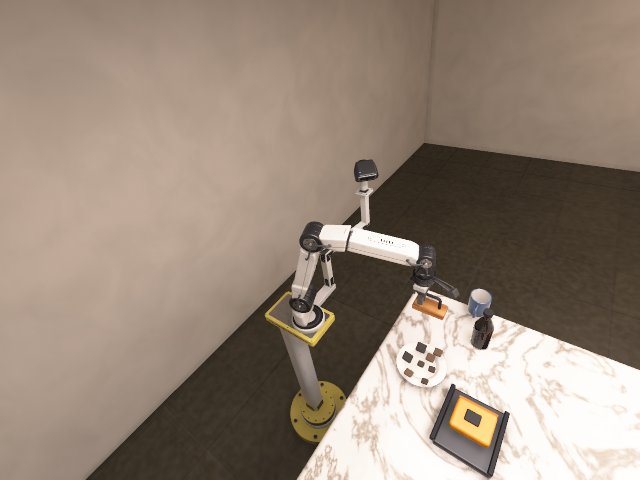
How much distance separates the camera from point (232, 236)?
7.467 ft

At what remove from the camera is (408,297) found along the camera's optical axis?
2.618m

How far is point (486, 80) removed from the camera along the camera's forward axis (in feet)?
12.709

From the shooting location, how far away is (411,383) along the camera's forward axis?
1155mm

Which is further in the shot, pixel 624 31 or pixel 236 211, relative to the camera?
pixel 624 31

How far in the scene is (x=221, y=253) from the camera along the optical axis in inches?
88.17

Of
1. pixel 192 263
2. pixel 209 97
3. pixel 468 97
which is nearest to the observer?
pixel 209 97

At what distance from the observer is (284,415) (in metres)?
2.031

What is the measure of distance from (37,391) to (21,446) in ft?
0.947

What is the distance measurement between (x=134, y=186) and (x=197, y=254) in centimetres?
59.1

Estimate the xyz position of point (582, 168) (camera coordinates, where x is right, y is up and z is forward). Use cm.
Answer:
(303.0, 82.5, 372.1)

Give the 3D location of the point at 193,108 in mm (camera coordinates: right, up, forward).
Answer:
(-696, 723, 1772)

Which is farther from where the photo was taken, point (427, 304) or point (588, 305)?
point (588, 305)

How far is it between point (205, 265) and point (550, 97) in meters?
4.052

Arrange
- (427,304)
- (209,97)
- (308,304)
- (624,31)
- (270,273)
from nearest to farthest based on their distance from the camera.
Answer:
(427,304) < (308,304) < (209,97) < (270,273) < (624,31)

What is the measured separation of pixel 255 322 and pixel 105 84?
1866 mm

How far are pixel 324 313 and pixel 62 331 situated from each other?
1298mm

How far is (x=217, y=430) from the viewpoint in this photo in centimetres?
201.5

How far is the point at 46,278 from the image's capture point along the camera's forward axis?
4.756 ft

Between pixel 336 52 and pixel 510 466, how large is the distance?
2770 millimetres

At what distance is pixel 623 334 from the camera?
214.5 cm

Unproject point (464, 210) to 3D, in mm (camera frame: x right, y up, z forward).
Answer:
(1527, 312, 3406)

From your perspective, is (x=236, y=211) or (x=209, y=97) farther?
(x=236, y=211)
